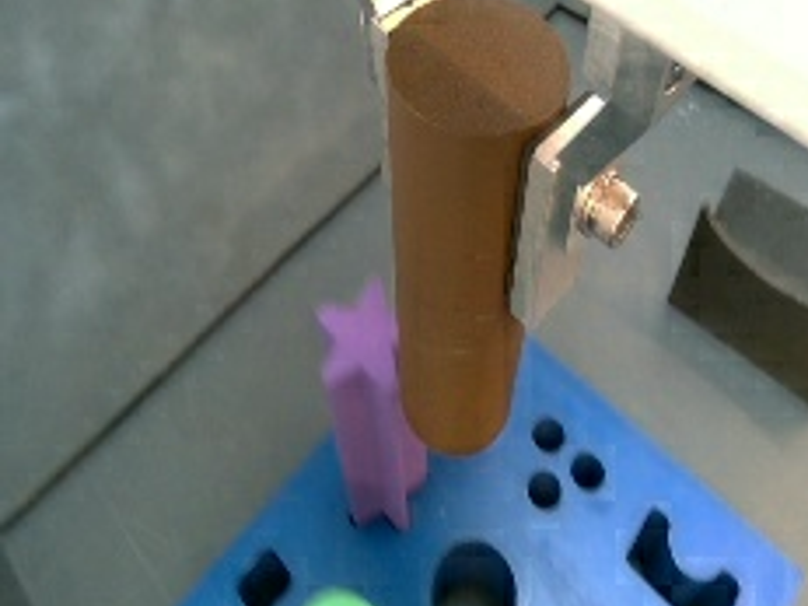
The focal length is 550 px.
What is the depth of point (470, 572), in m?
0.309
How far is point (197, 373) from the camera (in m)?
0.396
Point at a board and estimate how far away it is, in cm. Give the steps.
Position in the image: (753, 572)
Opposite edges: (222, 560), (788, 560)
Size in the image = 788 - 222 = 566 px
Real size: about 29.0 cm
Depth = focal length * real size / size in the image = 550 * 29.0 / 566 = 28.2 cm
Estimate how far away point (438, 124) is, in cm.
11.3
